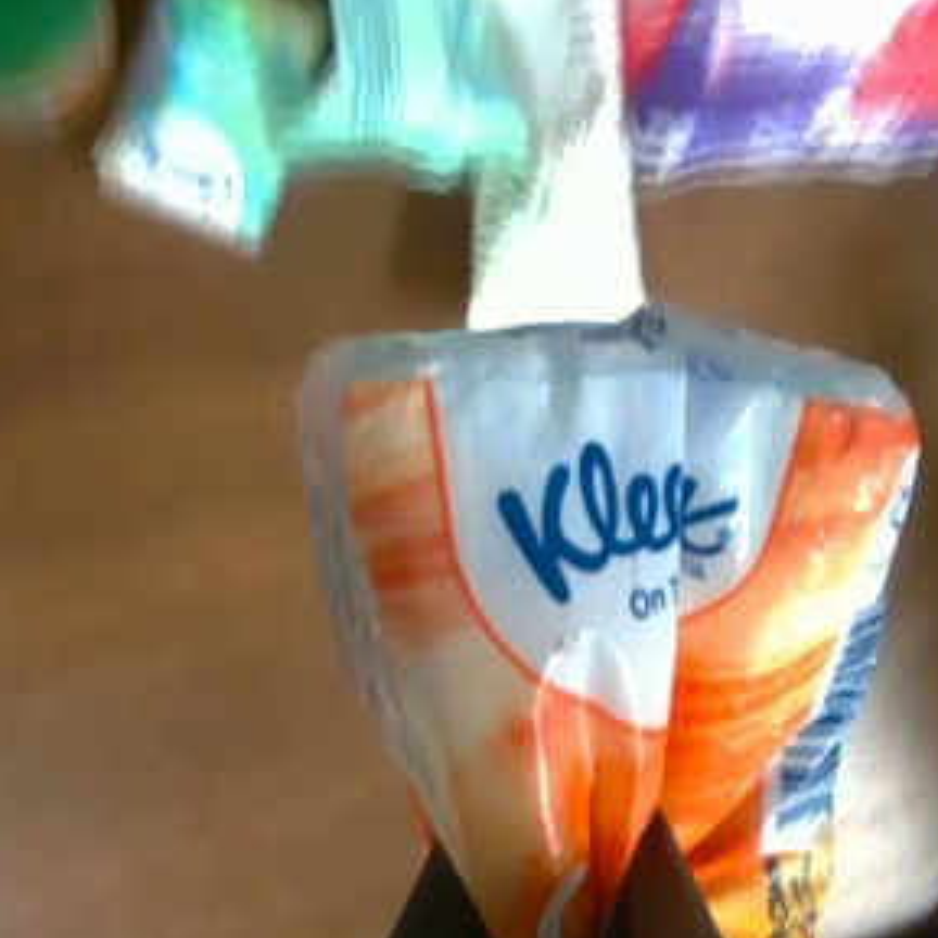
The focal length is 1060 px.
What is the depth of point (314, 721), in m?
0.397
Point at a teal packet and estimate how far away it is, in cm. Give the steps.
Location: (219, 86)
Endpoints: (136, 65), (289, 120)
Span in pixels = √((289 − 136)² + (120 − 65)²) = 163 px
True span ≈ 4.9 cm
Depth = focal length × true span ÷ span in pixels = 1060 × 4.9 ÷ 163 = 31.9 cm
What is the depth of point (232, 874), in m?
0.394
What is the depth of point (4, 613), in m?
0.359
